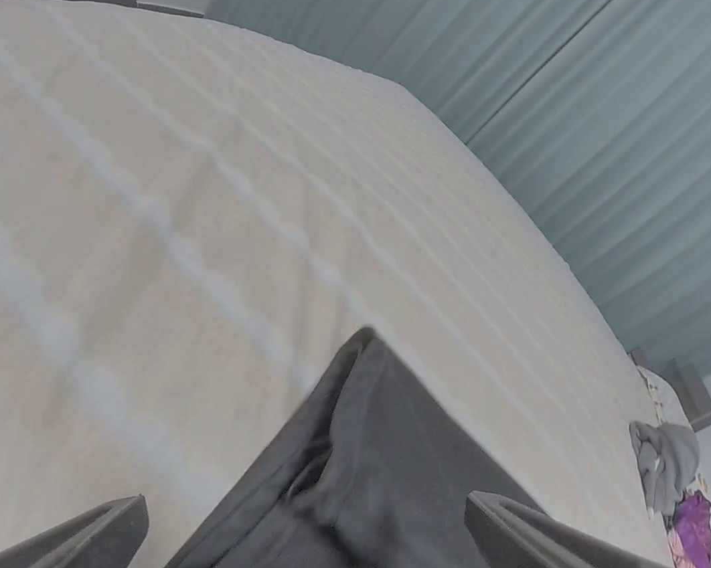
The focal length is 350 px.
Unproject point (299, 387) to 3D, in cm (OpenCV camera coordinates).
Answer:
(-2.7, 5.0, 16.1)

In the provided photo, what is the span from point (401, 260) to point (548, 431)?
0.759 ft

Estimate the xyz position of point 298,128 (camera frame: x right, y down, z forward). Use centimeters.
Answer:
(-5.7, -16.5, 35.2)

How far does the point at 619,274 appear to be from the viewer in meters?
1.364

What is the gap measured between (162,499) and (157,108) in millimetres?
263

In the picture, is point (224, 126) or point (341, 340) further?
point (224, 126)

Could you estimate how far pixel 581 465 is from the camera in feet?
1.090

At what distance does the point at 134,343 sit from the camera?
0.394ft

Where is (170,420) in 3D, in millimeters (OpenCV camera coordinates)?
(-69, 50, 112)

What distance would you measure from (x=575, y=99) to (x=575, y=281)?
0.717m

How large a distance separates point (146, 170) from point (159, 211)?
36 mm

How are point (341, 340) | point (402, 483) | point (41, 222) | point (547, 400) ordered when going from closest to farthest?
point (41, 222) < point (402, 483) < point (341, 340) < point (547, 400)

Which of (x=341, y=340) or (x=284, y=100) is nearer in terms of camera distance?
(x=341, y=340)

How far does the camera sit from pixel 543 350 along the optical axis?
43.8cm

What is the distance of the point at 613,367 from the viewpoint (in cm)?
80.1

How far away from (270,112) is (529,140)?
1340 millimetres

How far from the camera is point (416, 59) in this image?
1392 mm

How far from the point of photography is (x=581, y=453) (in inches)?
13.74

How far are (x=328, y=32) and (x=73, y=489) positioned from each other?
192.1cm

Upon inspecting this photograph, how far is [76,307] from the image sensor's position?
11.1 cm

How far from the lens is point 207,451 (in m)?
0.114

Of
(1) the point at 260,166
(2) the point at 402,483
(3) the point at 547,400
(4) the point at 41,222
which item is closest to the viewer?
(4) the point at 41,222

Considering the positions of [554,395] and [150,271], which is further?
[554,395]
